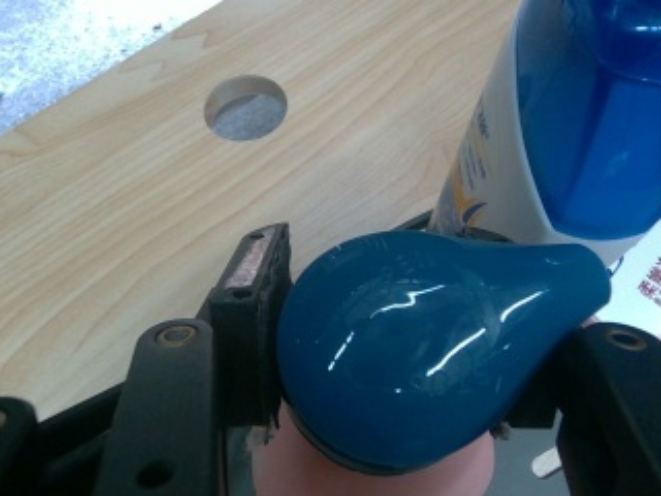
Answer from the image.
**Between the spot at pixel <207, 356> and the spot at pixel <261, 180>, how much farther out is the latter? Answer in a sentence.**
With the spot at pixel <207, 356> set to zero depth, the spot at pixel <261, 180> sits at 18.0 cm.

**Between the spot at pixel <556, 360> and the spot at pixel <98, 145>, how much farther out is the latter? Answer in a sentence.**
With the spot at pixel <556, 360> set to zero depth, the spot at pixel <98, 145> sits at 18.2 cm.

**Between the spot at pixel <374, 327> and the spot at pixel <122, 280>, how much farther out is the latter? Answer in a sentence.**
With the spot at pixel <374, 327> set to zero depth, the spot at pixel <122, 280> sits at 15.3 cm.

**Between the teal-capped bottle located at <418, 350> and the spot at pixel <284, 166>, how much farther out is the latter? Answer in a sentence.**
With the teal-capped bottle located at <418, 350> set to zero depth, the spot at pixel <284, 166> sits at 18.0 cm.

